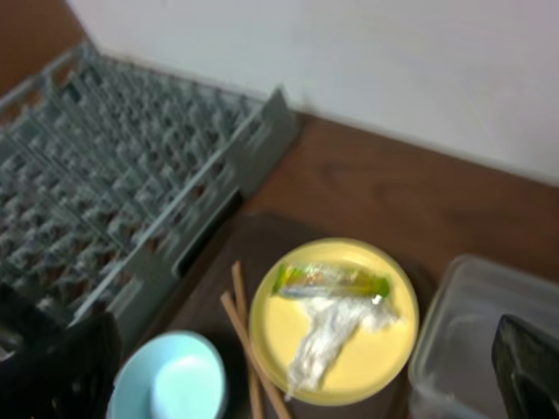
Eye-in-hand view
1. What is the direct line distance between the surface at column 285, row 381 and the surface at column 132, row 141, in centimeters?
Looks like 48.2cm.
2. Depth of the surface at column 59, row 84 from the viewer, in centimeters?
Roughly 77.1cm from the viewpoint.
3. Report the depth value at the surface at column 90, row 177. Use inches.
Looks like 25.7in.
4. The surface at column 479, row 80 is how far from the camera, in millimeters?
The depth is 433mm.
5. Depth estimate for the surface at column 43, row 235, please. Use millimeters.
Maybe 597mm.
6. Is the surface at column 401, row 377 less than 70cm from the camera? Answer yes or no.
Yes
